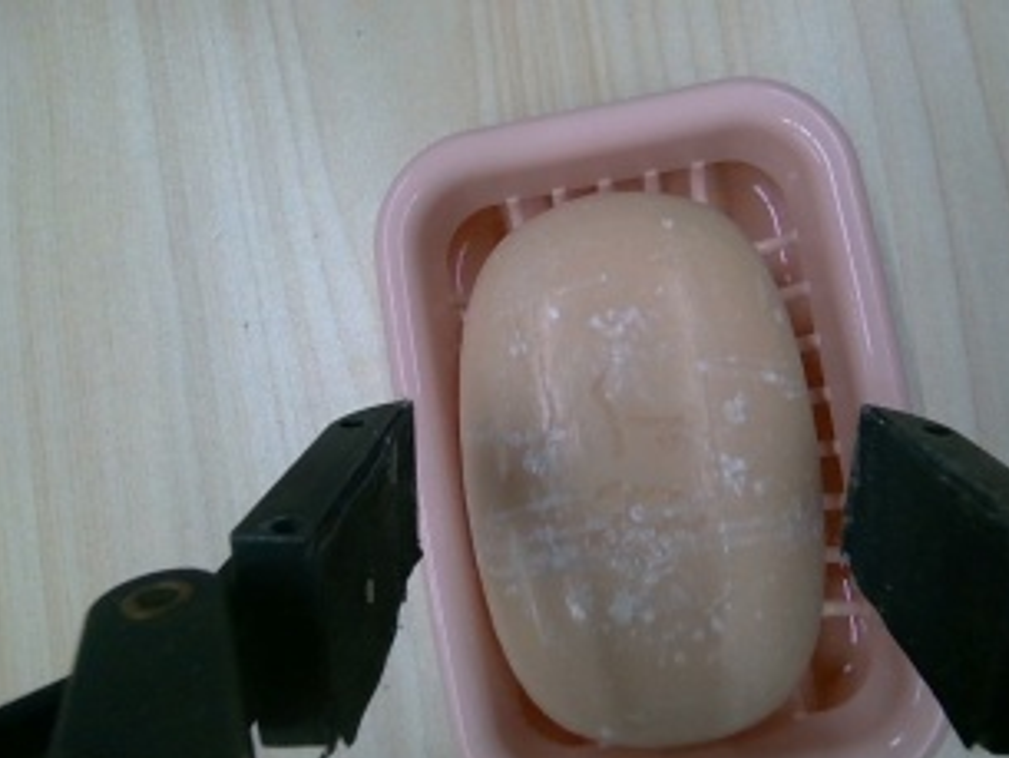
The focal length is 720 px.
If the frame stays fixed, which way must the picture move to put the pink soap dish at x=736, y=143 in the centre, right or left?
Left.
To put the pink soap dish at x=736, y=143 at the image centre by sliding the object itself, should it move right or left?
Left.
